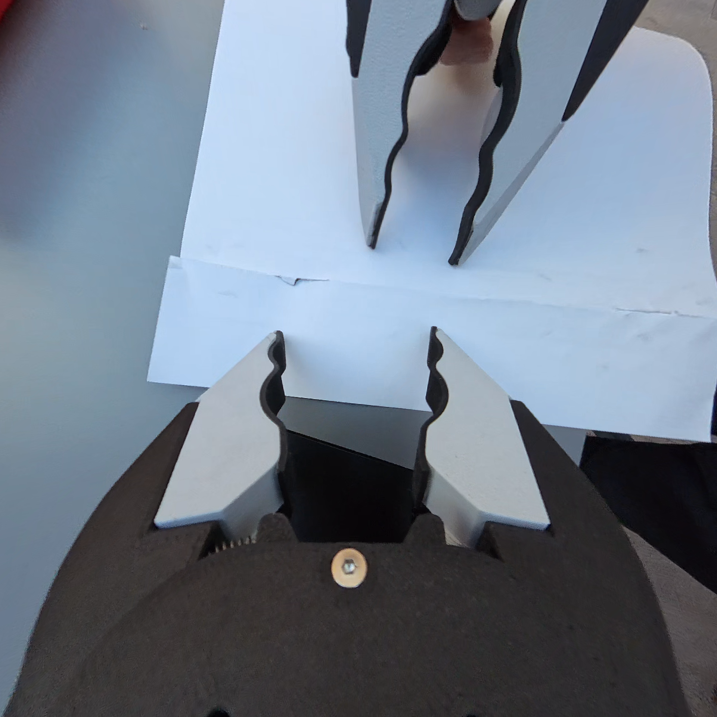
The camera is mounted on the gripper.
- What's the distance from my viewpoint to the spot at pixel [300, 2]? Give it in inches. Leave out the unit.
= 6.9
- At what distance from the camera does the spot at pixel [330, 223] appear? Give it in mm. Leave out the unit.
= 162
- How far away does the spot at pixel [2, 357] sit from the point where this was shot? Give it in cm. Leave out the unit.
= 14.9
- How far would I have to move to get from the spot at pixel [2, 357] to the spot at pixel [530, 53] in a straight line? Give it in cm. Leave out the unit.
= 26.2
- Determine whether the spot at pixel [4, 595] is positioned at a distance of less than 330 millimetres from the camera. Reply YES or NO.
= YES
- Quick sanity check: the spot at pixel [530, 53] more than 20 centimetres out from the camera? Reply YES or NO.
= NO
